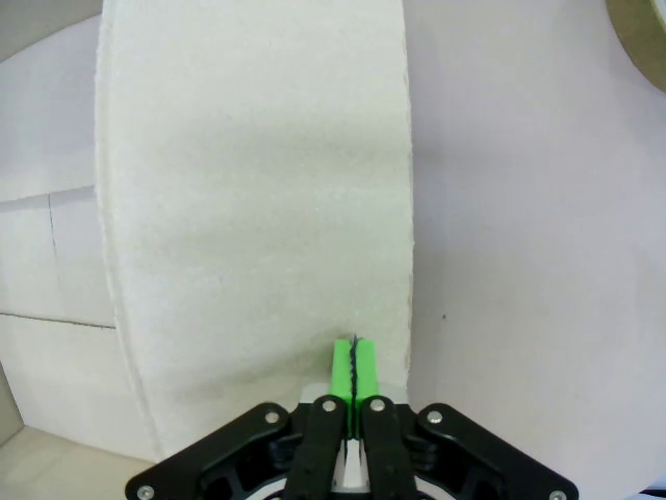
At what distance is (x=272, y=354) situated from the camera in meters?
0.153

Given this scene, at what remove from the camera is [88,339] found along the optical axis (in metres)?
0.227

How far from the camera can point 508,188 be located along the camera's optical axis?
198 millimetres

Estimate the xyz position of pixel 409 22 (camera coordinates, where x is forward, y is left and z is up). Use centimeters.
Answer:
(18.0, -4.4, 13.6)

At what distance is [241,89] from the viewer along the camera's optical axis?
0.424 feet

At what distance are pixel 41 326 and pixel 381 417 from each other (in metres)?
0.280

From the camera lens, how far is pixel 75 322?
22.6 cm

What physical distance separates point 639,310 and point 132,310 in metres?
0.324

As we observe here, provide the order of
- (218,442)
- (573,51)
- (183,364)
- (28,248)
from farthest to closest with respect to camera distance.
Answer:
(28,248) > (573,51) > (183,364) > (218,442)

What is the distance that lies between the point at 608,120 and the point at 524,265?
11.6 cm

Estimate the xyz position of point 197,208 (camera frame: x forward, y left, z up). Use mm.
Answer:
(137, 53, 20)

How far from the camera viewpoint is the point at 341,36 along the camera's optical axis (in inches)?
5.02

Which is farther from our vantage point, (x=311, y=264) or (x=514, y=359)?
(x=514, y=359)

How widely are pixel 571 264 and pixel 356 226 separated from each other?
0.158 meters

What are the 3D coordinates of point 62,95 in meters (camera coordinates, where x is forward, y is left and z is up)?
(0.190, 0.188, 0.114)

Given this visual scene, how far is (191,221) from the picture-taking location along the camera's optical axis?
138 mm

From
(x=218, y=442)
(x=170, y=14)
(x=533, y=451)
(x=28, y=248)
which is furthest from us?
(x=533, y=451)

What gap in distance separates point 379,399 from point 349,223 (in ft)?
0.223

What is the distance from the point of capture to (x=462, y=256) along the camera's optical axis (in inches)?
8.17

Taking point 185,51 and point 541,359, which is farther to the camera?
point 541,359

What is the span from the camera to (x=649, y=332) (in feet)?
0.700

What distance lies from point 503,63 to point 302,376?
203 mm

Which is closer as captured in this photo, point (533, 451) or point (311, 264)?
point (311, 264)
